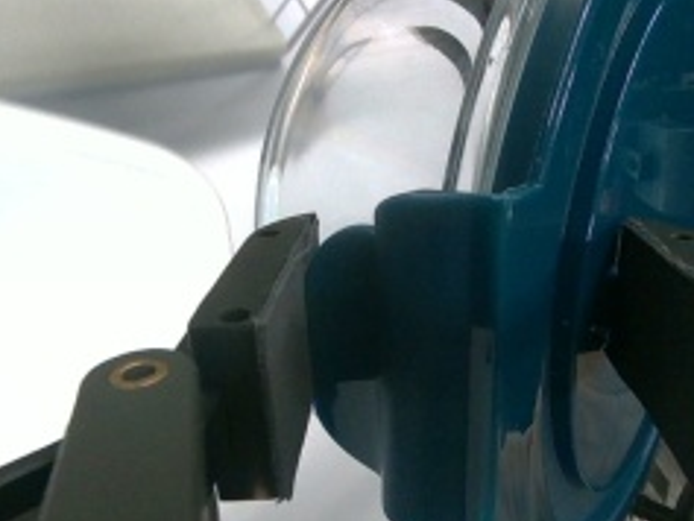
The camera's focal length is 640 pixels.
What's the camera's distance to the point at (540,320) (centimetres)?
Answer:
Relative to the camera, the point at (540,320) sits at a depth of 9.6 centimetres.
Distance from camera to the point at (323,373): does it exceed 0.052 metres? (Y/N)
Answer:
Y.
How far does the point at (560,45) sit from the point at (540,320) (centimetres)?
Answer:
The vector from the point at (540,320) to the point at (560,45) has a length of 4.1 centimetres.
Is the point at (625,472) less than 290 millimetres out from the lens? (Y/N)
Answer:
Y.
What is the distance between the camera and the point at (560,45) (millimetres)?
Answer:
From the lens, the point at (560,45) is about 89 millimetres away.
